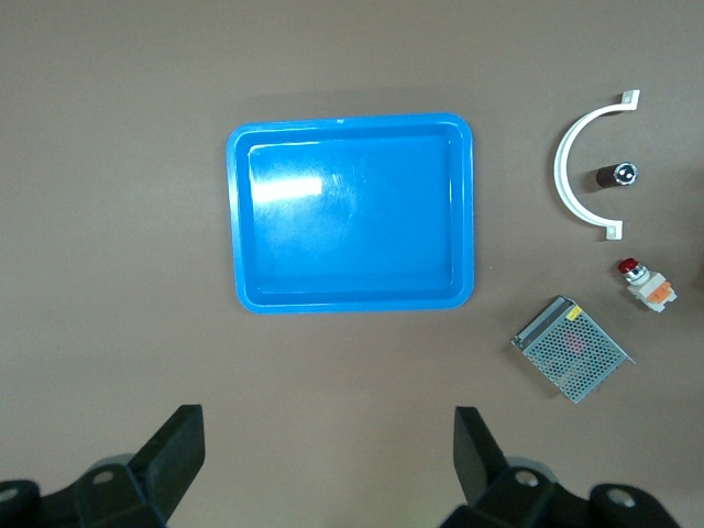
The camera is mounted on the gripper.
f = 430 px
Give me the range from the camera to the lamp @ (647, 284). Use inches. Number only.
=> 22.4
is the blue tray @ (352, 297) thinner than 24 in across
=> yes
